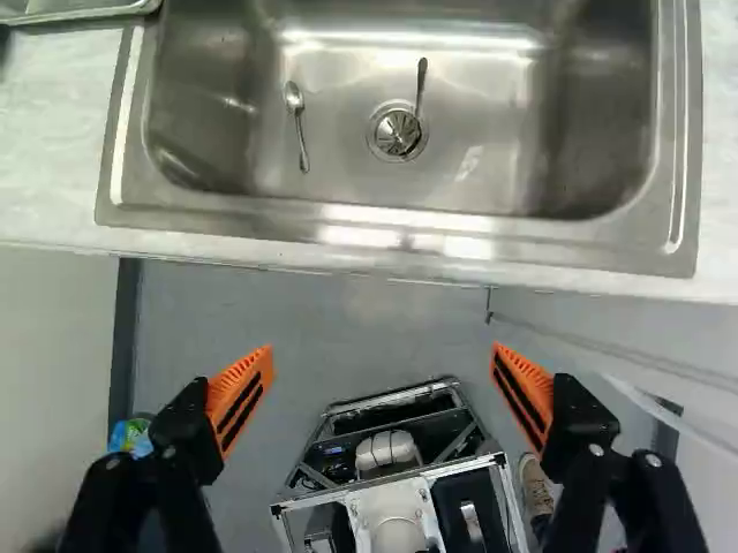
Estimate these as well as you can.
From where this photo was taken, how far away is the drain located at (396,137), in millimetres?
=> Approx. 482 millimetres
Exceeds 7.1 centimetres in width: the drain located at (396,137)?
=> Yes
